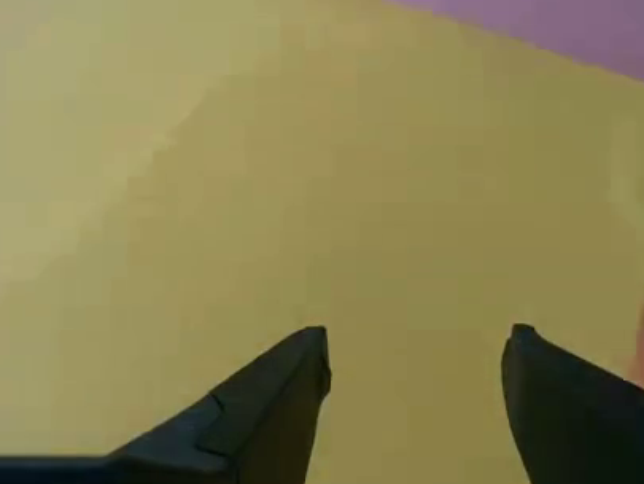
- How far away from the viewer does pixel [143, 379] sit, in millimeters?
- 200 millimeters or so.
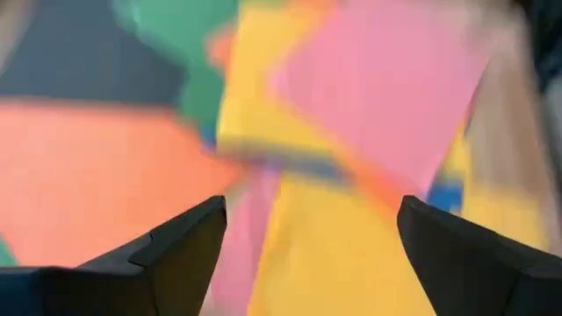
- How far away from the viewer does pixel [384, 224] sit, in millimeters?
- 314 millimeters or so.
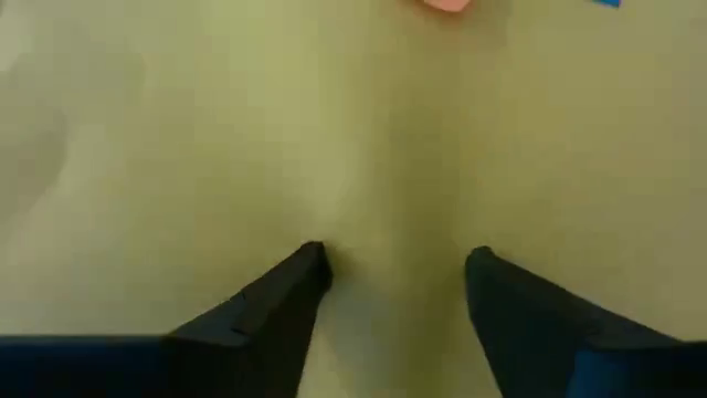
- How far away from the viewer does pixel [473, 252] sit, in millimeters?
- 100 millimeters or so.
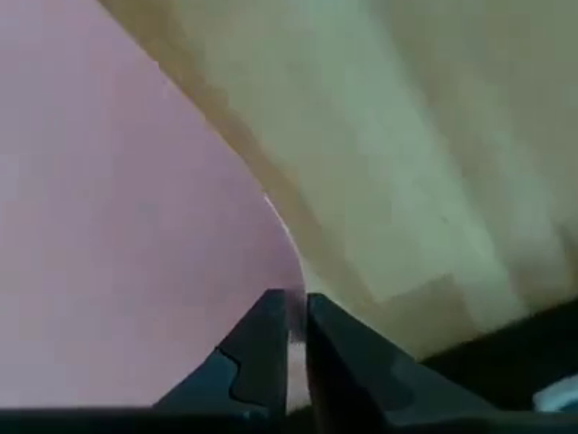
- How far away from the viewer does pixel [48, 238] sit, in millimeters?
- 117 millimeters or so.
